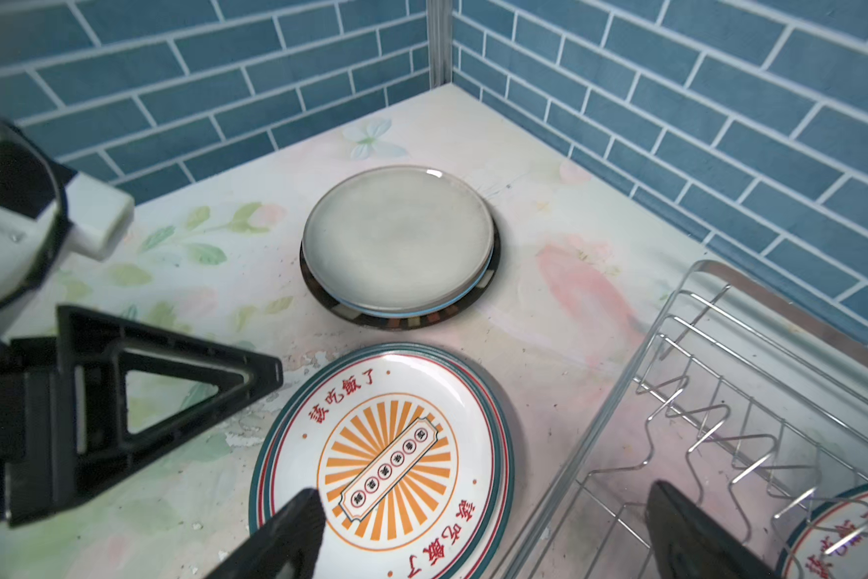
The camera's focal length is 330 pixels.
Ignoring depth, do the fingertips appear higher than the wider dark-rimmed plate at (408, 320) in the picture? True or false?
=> False.
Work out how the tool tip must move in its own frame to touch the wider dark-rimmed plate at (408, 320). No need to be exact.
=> 0.07 metres to the left; 0.07 metres down; 0.23 metres forward.
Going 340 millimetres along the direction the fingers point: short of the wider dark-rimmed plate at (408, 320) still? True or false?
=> False.
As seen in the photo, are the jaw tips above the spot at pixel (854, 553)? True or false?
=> True.
